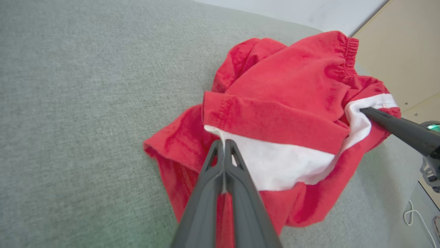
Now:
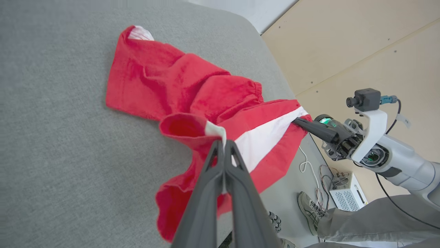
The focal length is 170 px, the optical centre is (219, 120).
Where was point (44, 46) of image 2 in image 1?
[73, 12]
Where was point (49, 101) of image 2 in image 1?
[54, 65]
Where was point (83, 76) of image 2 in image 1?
[111, 43]
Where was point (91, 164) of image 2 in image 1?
[87, 168]
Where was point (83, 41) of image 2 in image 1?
[123, 12]
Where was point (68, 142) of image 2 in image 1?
[58, 125]
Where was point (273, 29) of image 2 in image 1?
hidden
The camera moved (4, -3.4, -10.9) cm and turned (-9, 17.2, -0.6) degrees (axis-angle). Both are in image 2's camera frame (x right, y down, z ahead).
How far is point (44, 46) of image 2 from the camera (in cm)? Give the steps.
Same point in image 1: (73, 12)
Lens distortion: too large to triangulate
Estimated depth ≈ 19.8 cm
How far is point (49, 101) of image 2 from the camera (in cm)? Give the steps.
Same point in image 1: (54, 65)
Lens distortion: too large to triangulate
Estimated depth ≈ 17.6 cm
